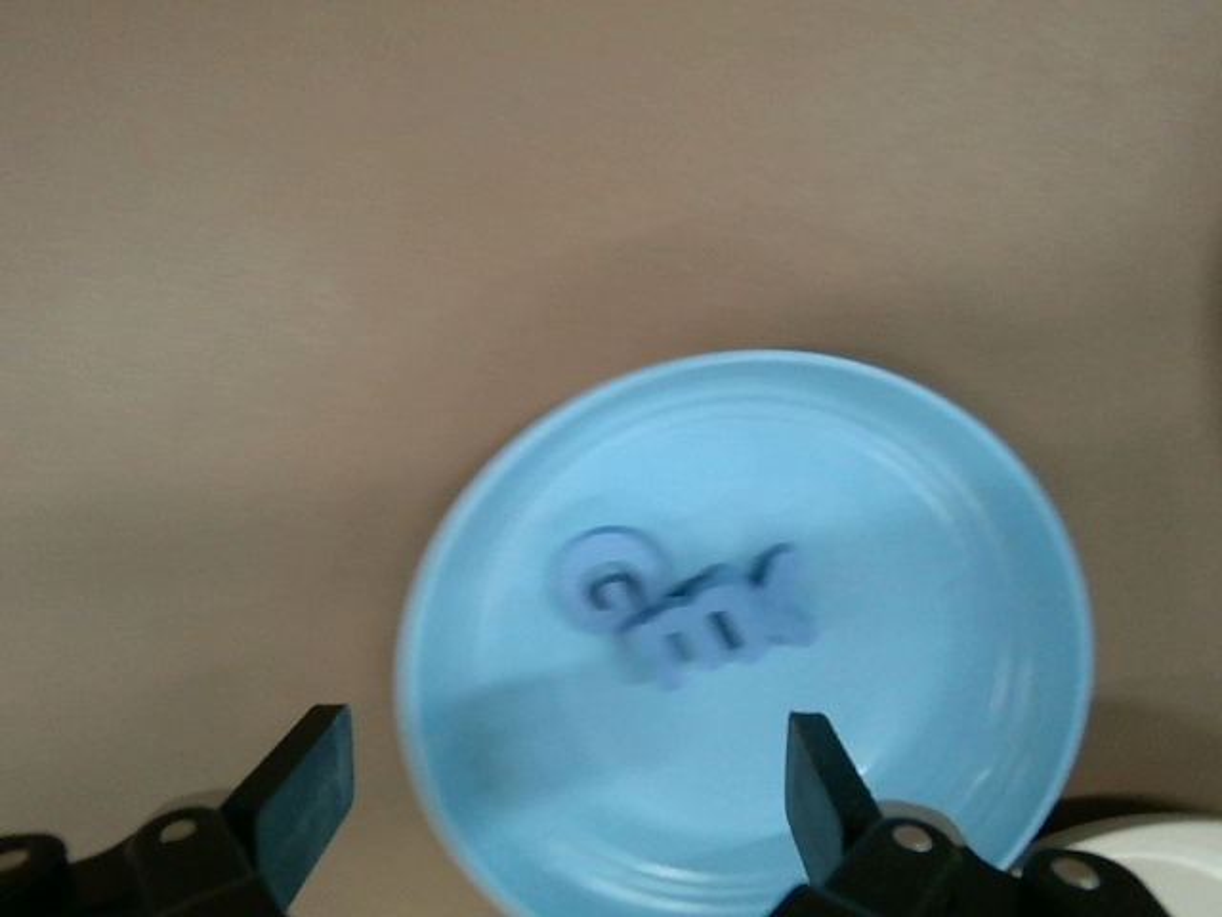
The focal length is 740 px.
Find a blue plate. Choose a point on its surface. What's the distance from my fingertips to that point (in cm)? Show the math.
Where the fingertips would meet: at (570, 746), depth ≈ 16.4 cm
Blue plate: at (592, 791), depth ≈ 23.9 cm
Forward = object depth − fingertip depth = 23.9 − 16.4 = 7.5 cm
Right of the fingertips ≈ 0.3 cm
Down from the fingertips ≈ 4.3 cm
Total distance = √(forward² + right² + down²) = √(7.5² + 0.3² + 4.3²) = 8.7 cm
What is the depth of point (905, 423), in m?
0.205
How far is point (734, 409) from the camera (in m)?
0.210
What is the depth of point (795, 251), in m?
0.213
